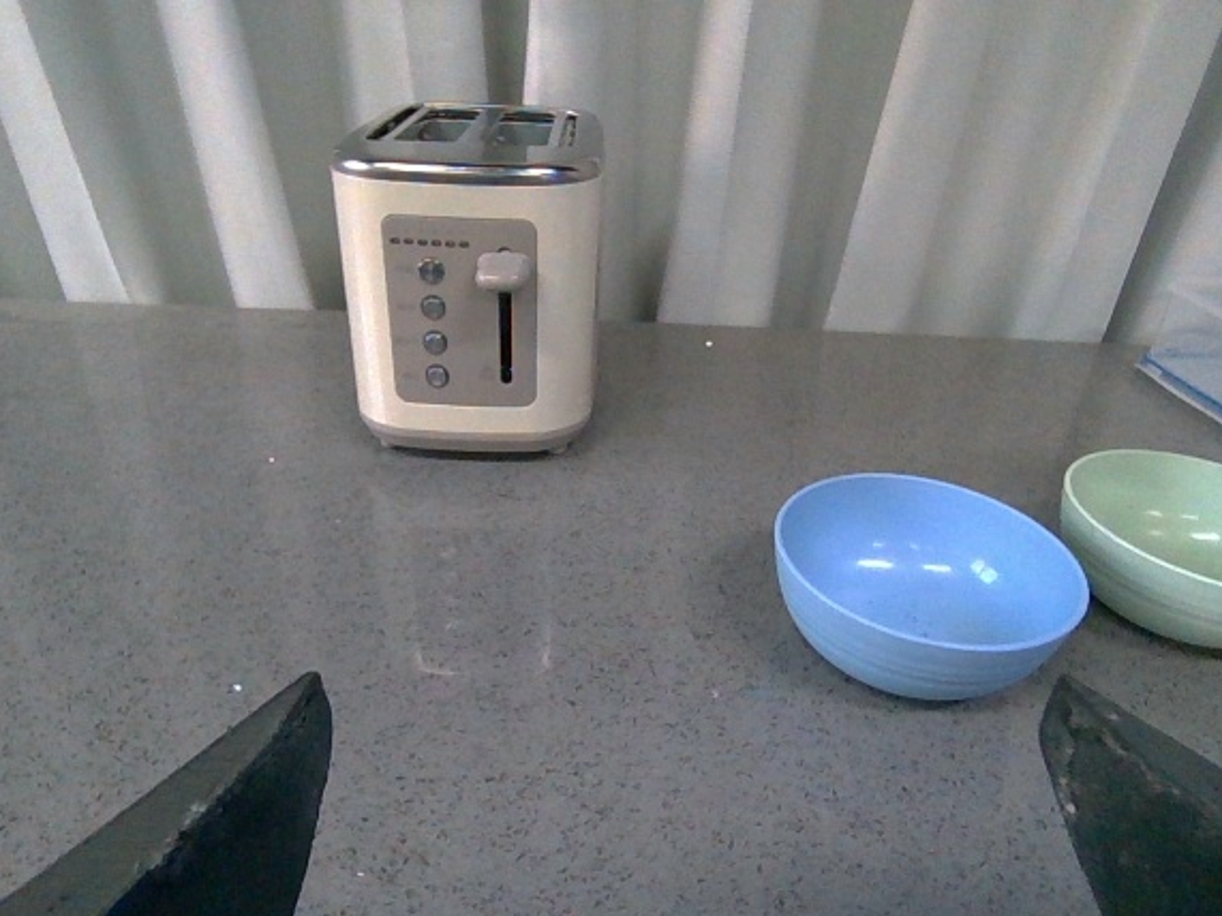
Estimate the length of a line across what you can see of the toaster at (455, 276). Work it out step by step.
Physical size ≈ 14.1 cm
Edges: (346, 273), (596, 281)
Size in the image = √((596 - 346)² + (281 - 273)²) = 250 px
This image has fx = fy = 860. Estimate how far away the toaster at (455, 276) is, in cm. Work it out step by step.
Depth = focal length · physical size / size in the image = 860 · 14.1 / 250 = 48.5 cm
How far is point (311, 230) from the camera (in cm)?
74.2
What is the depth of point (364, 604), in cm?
41.7
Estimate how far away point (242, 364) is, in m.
0.67
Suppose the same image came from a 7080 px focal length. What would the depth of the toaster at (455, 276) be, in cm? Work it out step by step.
Depth = focal length · physical size / size in the image = 7080 · 14.1 / 250 = 399.3 cm
